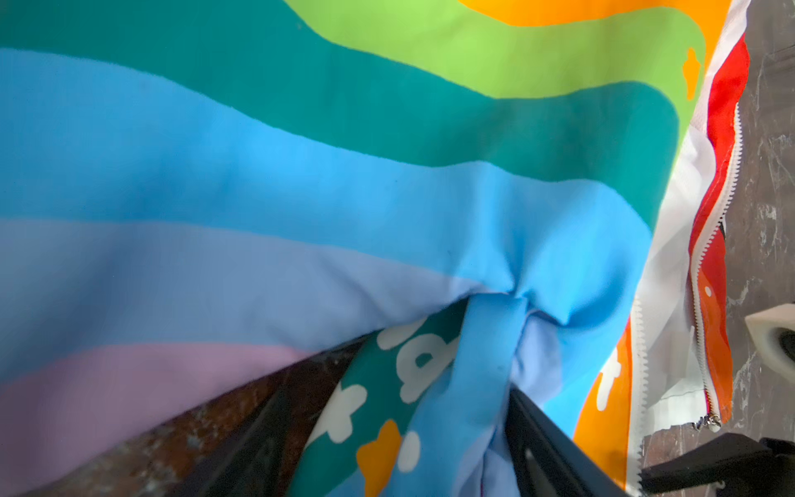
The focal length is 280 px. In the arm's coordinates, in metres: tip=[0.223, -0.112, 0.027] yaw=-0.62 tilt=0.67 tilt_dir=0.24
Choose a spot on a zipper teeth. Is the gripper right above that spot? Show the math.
Zipper teeth: at (713, 409)
Going straight down, the gripper lands at: (393, 408)
Gap right in the image ≈ 0.353 m
Gap up in the image ≈ -0.093 m
Image right, in the arm's axes = (cos(yaw), sin(yaw)) = (cos(-0.62), sin(-0.62)) = (0.814, -0.581)
Image up, in the arm's axes = (-sin(yaw), cos(yaw)) = (0.581, 0.814)
Move = gap right * image right + gap up * image up = 0.353 * (0.814, -0.581) + (-0.093) * (0.581, 0.814) = (0.233, -0.281) m
Goal = tip + move = (0.223, -0.112) + (0.233, -0.281) = (0.456, -0.393) m
Length of the move = sqrt(0.233^2 + (-0.281)^2) = 0.365 m
Lined up (within 0.02 m)? 0.365 >= 0.02, so no
